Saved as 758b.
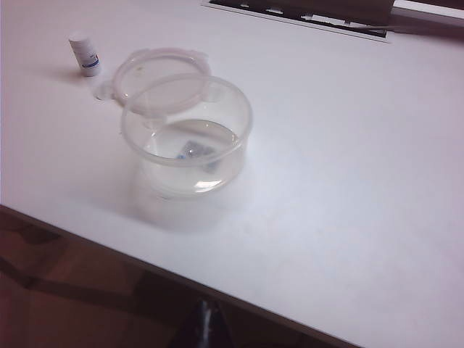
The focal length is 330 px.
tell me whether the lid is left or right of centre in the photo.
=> left
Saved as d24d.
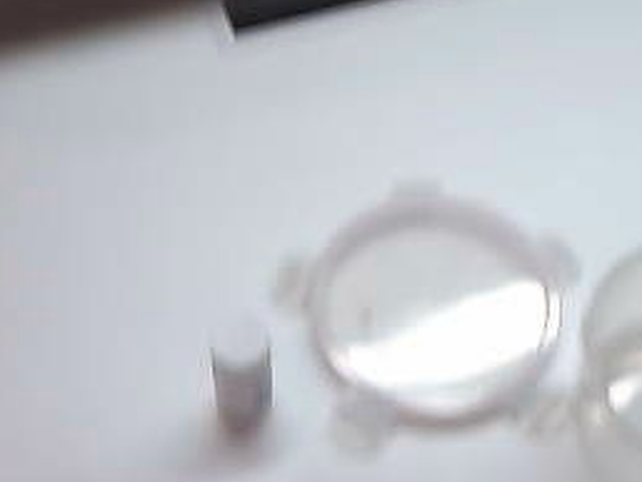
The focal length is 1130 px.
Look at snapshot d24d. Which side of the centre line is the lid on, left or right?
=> right
